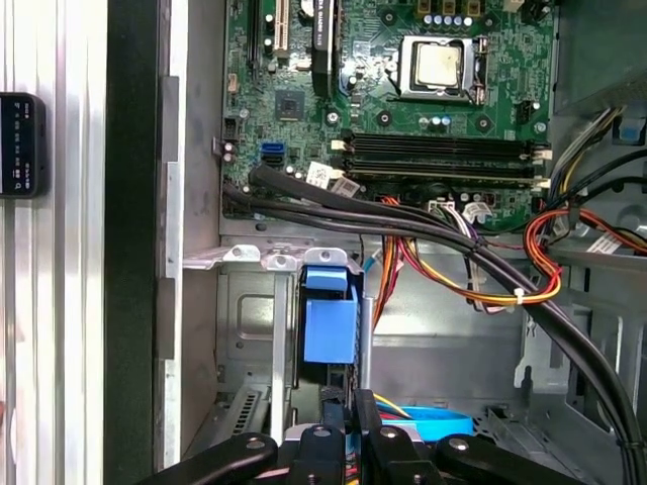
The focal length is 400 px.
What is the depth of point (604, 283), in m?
0.237
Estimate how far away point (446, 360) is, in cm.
32.6
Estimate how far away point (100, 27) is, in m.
0.311
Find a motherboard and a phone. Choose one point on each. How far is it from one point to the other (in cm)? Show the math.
Motherboard: pixel (414, 101), depth ≈ 29.9 cm
Phone: pixel (23, 147), depth ≈ 30.1 cm
Offset in the image plane ≈ 29.9 cm
Depth offset = 30.1 - 29.9 = 0.2 cm
Total distance = sqrt(offset in the image plane^2 + depth offset^2) = sqrt(29.9^2 + 0.2^2) = 29.9 cm
